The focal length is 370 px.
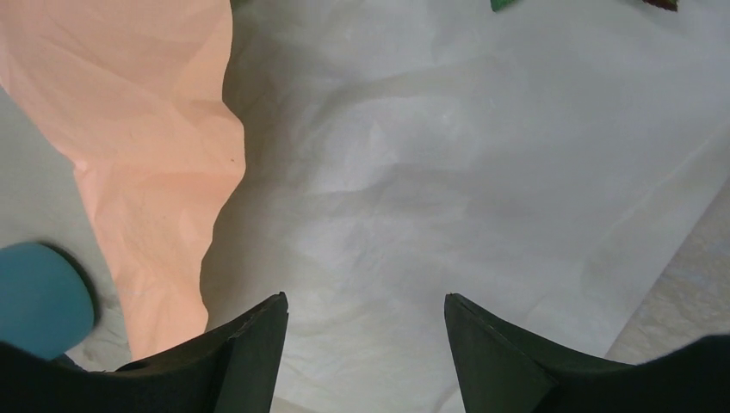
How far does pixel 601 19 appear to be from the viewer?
0.152 metres

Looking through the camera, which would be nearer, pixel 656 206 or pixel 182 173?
pixel 656 206

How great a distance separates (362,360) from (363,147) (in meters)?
0.141

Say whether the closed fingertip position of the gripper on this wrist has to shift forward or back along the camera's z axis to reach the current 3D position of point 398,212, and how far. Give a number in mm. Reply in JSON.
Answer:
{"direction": "forward", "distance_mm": 60}

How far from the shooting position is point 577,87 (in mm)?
163

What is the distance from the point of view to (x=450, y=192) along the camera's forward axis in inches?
7.63

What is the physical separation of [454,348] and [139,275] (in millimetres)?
223

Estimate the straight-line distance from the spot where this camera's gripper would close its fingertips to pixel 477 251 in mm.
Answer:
81

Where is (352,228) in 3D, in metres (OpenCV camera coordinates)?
(-0.011, 0.010, 0.217)

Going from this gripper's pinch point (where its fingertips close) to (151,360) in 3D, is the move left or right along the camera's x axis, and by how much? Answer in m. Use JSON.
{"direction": "left", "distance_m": 0.044}

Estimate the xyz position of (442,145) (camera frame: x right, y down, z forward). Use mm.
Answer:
(35, -33, 187)

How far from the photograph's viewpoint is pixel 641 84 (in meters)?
0.155

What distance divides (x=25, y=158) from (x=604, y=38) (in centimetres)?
39.1

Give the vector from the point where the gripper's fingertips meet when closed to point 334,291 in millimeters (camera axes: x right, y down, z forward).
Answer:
(-21, 15, 89)

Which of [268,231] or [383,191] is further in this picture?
[268,231]

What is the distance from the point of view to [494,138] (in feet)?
0.587

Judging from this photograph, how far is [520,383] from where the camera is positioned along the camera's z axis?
7.6 centimetres

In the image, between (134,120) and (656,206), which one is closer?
(656,206)

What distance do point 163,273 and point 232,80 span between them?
130 mm

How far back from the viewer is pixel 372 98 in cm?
18.9

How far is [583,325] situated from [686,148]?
97 mm

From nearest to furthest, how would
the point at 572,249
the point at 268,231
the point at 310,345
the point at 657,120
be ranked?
the point at 657,120, the point at 572,249, the point at 268,231, the point at 310,345

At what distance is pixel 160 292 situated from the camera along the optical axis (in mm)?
248

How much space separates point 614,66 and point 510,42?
1.74 inches

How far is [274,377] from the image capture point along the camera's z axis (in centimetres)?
12.3

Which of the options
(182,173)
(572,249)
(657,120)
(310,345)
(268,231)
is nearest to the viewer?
(657,120)

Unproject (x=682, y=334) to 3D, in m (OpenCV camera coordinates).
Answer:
(0.152, 0.061, 0.181)
